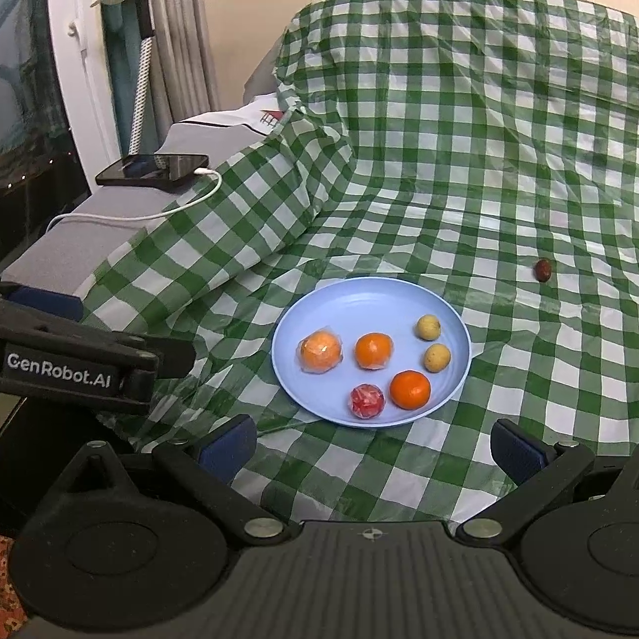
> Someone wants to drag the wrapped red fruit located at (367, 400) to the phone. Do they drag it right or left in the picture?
Left
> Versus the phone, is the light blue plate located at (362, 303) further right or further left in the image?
Right
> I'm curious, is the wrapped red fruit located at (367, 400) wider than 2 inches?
No
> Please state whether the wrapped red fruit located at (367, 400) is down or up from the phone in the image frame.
Down
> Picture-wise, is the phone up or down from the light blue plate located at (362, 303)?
Up
